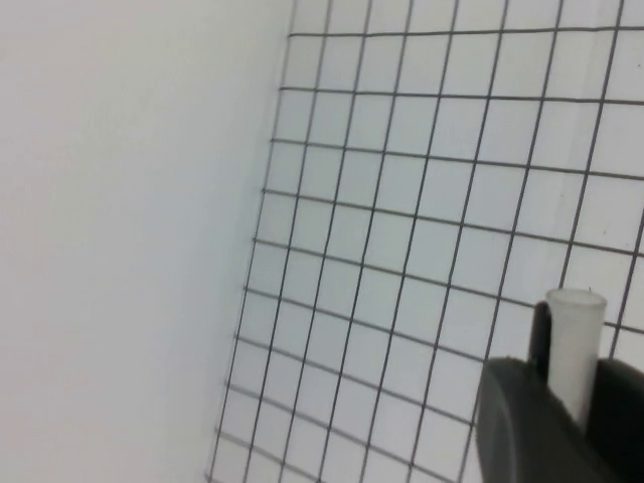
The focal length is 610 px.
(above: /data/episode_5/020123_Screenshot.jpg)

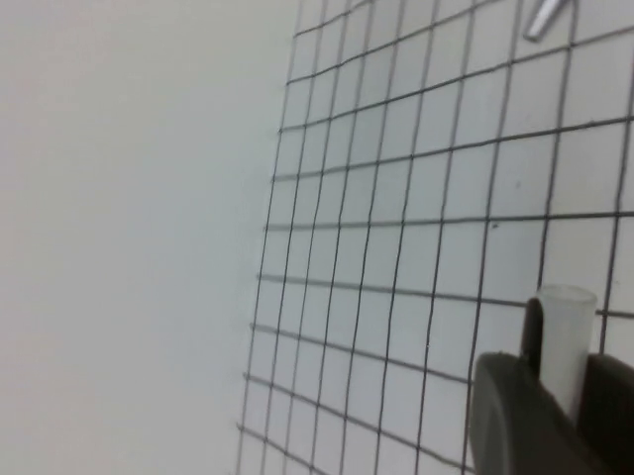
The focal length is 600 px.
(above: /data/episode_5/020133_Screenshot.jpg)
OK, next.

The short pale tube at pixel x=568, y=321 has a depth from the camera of 109 millimeters.
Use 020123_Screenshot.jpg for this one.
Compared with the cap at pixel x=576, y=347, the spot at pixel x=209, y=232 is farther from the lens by 396 millimeters.
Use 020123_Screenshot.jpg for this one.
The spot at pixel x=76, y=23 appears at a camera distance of 372 millimeters.
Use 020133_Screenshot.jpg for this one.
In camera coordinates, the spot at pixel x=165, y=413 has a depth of 532 millimeters.
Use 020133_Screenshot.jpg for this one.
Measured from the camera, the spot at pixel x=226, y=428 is 568 millimeters away.
